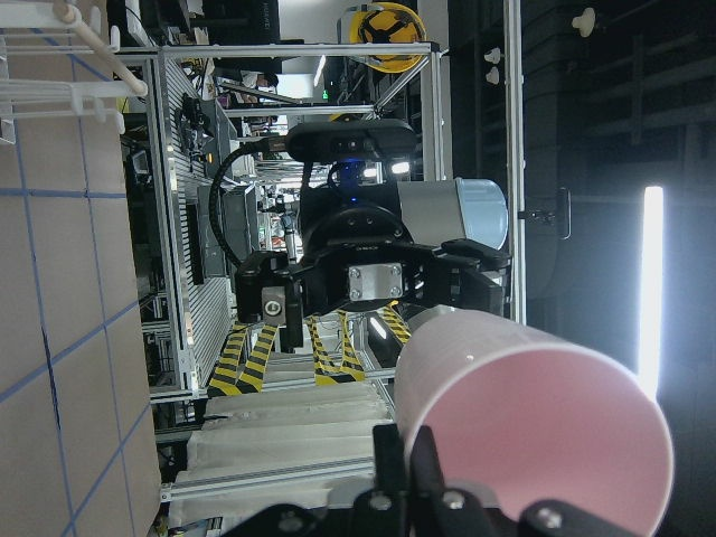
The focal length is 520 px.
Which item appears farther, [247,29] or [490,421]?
[247,29]

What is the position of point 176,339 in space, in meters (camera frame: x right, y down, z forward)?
(-0.614, 0.236, 1.702)

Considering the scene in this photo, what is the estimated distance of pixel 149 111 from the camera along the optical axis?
1674 millimetres

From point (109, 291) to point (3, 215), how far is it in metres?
0.378

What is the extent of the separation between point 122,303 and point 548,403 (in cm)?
104.5

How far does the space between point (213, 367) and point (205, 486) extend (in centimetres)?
68.7

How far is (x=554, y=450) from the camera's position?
0.624 ft

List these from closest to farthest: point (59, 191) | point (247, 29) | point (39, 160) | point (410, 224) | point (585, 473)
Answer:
point (585, 473) < point (410, 224) < point (39, 160) < point (59, 191) < point (247, 29)

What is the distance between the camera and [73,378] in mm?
807

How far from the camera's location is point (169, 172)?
1676 mm

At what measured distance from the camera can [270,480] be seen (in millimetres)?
1534

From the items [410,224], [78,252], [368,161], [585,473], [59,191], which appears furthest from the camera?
[78,252]

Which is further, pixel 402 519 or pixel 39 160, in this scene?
pixel 39 160

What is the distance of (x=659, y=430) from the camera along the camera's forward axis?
154mm

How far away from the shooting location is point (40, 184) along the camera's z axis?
2.449 ft

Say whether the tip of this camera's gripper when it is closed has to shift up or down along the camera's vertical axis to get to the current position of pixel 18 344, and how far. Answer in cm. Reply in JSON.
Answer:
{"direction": "down", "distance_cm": 3.8}

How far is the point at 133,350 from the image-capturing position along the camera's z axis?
3.689 feet

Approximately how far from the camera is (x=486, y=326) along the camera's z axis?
0.181 meters

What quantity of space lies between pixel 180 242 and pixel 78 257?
866 mm

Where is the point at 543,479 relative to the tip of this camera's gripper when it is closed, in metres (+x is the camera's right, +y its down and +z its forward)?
(0.055, 0.020, 0.031)

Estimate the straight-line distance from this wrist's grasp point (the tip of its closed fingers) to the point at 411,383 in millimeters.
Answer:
23

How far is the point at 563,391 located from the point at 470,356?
0.055 m

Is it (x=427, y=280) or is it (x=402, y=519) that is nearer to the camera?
(x=402, y=519)

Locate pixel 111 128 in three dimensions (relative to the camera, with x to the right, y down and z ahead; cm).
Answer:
(-53.3, -29.6, 109.5)

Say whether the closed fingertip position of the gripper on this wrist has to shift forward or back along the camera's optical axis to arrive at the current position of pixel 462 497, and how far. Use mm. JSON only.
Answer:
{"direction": "back", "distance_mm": 48}

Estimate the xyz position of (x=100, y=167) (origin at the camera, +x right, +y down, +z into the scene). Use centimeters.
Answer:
(-51.0, -19.5, 100.3)

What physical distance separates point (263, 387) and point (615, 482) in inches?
65.61
